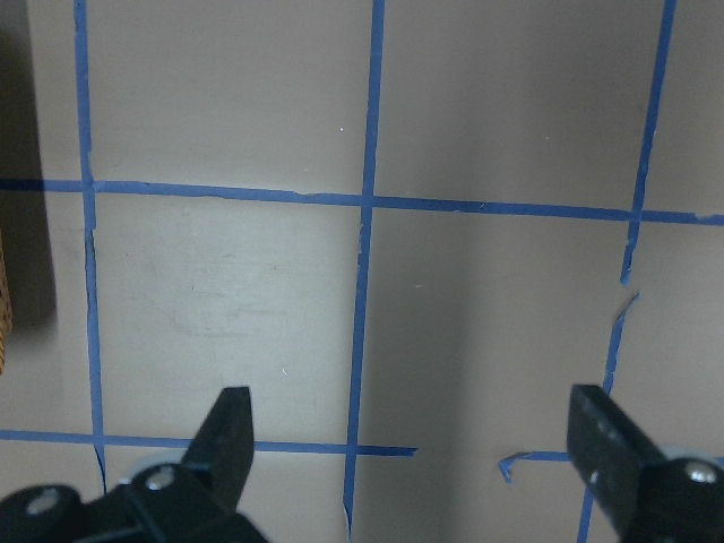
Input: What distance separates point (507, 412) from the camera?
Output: I'd estimate 19.3in.
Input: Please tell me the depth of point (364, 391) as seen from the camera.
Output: 19.0in.
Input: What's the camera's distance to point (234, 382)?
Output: About 18.9in.
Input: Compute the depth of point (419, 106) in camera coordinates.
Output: Around 17.7in.
